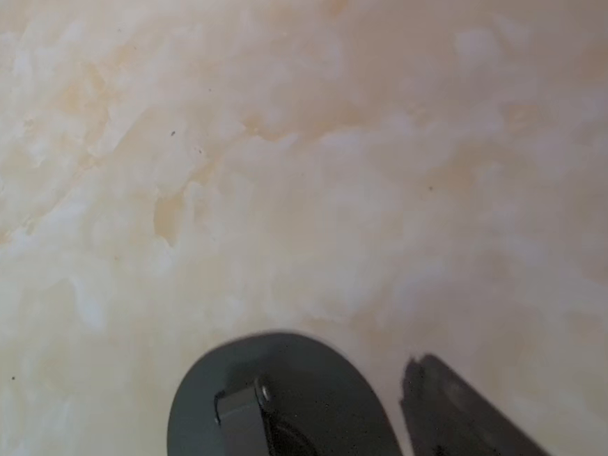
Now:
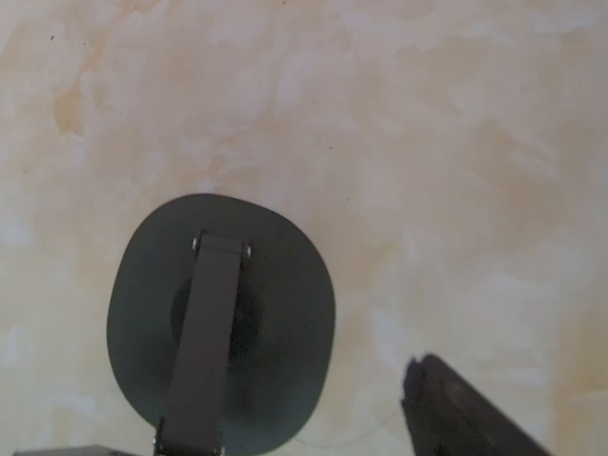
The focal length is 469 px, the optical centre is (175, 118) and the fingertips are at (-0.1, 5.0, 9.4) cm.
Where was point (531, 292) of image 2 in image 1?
out of view
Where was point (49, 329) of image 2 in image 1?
[95, 421]
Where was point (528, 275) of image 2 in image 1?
out of view
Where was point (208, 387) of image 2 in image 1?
out of view
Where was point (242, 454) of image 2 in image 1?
out of view
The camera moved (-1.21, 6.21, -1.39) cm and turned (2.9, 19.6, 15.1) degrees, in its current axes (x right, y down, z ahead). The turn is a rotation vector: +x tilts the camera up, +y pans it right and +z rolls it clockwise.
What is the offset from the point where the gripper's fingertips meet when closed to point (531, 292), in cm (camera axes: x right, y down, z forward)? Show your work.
Same point in image 1: out of view, so can't triangulate
Depth by eye ≈ 15.8 cm
Right of the camera ≈ 12.0 cm
Down from the camera ≈ 5.5 cm
From the fingertips = (right, down, depth) - fingertips = (12.0, 5.5, 15.8) - (-0.1, 5.0, 9.4) = (12.1, 0.5, 6.4) cm
Between the fingers? no
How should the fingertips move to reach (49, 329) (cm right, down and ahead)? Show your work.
Same point in image 1: (95, 421)
Lens distortion: small
Without the rotation = (95, 421) rotated by (-2.9, -19.6, -15.1) degrees = (10, 522)
Parallax in y = 522 - 329 = 193 px
Pixels from centre = 522 - 118 = 404 px
Depth = (focal length × move down - pixels from centre × move ahead) / parallax = (469 × 6.21 - 404 × (-1.39)) / 193 = (2912.49 - (-561.56)) / 193 = 3474.05 / 193 = 18.0 cm
Right of the camera ≈ -4.9 cm
Down from the camera ≈ 7.6 cm
From the fingertips = (right, down, depth) - fingertips = (-4.9, 7.6, 18.0) - (-0.1, 5.0, 9.4) = (-4.8, 2.6, 8.6) cm
Between the fingers? no
